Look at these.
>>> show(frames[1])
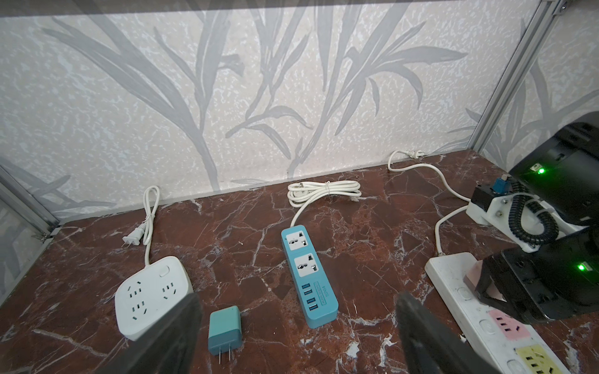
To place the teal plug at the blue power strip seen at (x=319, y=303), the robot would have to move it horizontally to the right in the image.
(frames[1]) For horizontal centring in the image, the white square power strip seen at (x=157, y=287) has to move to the right.
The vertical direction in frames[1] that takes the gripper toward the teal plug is down.
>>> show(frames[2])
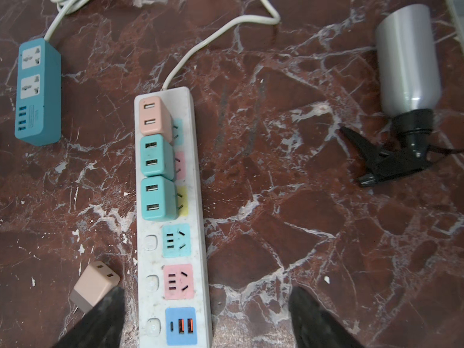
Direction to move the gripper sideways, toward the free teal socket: left.
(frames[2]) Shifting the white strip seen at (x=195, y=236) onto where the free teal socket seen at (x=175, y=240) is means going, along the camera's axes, 2.3 cm to the left, 0.6 cm down and 0.3 cm forward.
